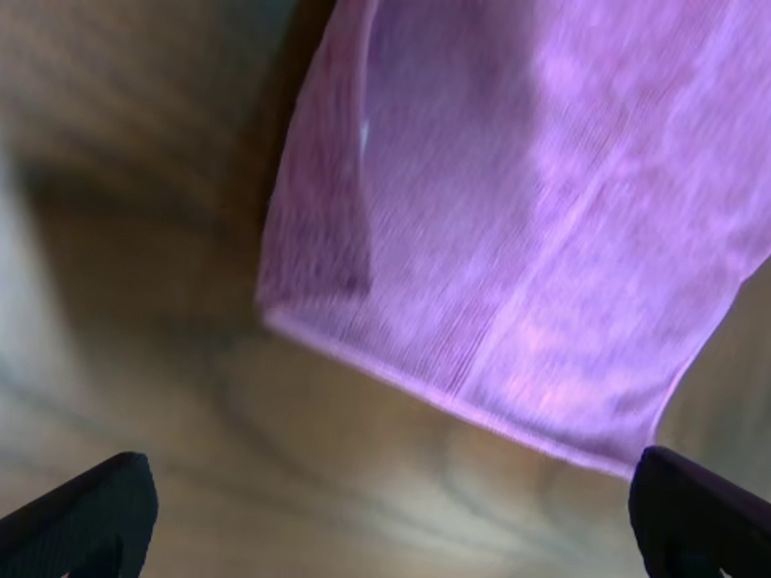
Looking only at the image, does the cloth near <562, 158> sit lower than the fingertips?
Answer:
no
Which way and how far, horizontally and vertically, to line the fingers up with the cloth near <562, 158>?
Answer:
7 cm to the right and 3 cm up
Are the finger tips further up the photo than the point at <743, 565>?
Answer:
yes
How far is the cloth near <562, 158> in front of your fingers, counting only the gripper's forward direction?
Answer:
around 13 cm
